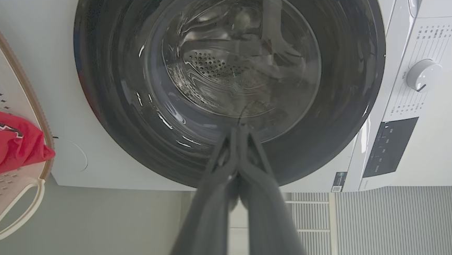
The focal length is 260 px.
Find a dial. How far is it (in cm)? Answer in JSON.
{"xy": [423, 76], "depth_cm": 44.3}
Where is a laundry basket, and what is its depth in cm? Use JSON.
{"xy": [13, 99], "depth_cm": 41.8}
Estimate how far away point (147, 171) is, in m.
0.587
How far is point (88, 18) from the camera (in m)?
0.373
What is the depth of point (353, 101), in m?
0.432
